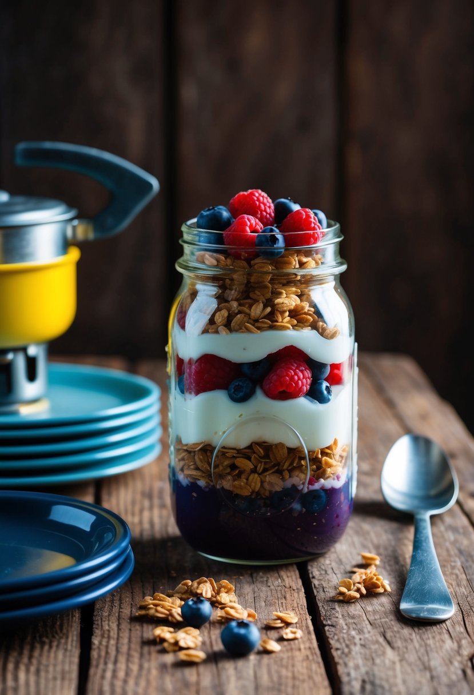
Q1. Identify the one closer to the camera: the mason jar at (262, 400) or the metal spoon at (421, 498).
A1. mason jar

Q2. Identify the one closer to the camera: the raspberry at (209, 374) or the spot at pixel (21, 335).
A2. raspberry at (209, 374)

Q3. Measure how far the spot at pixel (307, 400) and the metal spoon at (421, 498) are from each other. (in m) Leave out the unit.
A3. 0.114

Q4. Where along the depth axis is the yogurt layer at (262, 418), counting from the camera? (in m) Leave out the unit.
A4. 0.561

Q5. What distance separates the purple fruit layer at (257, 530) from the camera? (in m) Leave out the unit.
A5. 0.573

